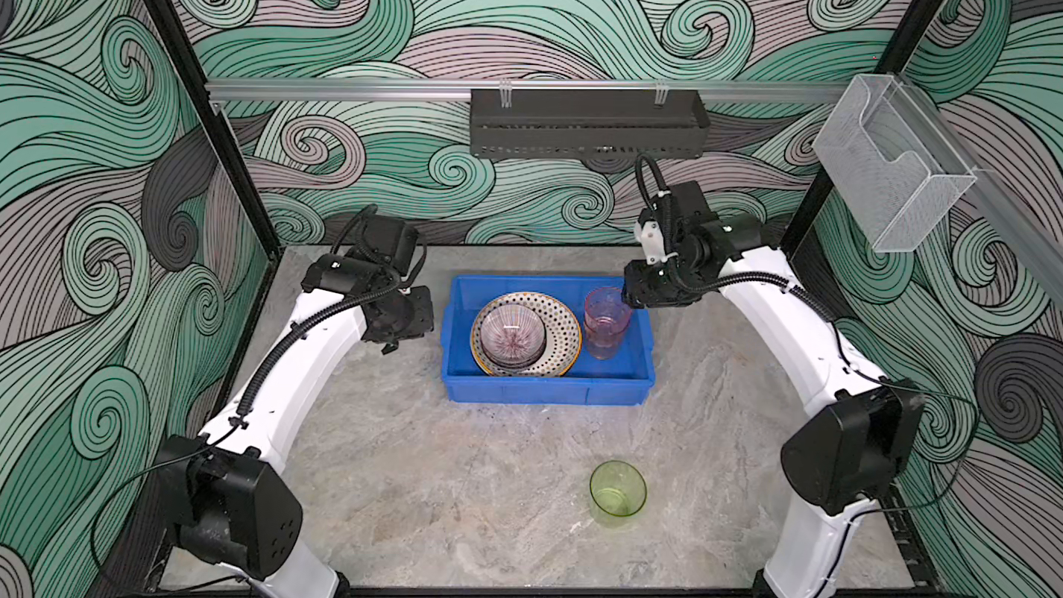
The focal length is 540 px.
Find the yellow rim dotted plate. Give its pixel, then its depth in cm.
(563, 327), 103.7 cm
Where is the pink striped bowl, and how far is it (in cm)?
(513, 334), 98.7 cm
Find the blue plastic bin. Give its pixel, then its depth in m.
(466, 376), 1.005 m
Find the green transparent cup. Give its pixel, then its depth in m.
(619, 489), 0.871 m
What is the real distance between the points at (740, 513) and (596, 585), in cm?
26.0
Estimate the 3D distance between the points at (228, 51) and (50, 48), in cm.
29.8
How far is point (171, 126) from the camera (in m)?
0.908
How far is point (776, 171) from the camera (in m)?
1.129
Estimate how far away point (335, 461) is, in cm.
91.0
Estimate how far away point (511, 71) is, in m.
0.971
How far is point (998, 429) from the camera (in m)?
0.752
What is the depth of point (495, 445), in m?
0.935
